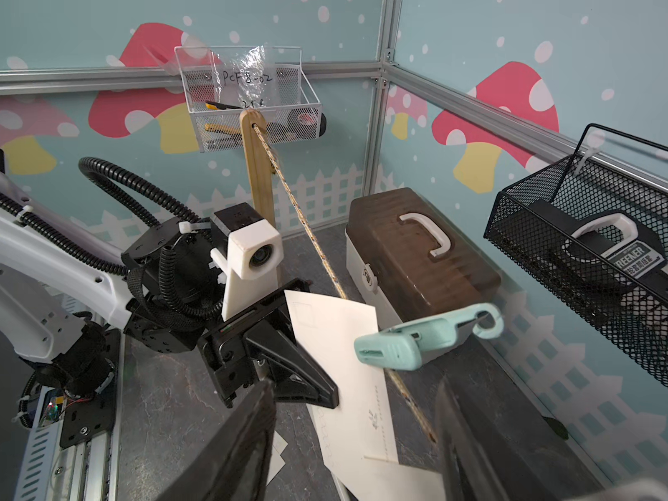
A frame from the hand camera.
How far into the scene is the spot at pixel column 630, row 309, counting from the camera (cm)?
Approx. 27.3 cm
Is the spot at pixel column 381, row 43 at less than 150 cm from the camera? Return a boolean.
True
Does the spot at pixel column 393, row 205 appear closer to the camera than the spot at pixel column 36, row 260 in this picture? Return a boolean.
False
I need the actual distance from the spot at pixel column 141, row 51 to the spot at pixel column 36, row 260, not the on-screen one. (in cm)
Approx. 43.4 cm
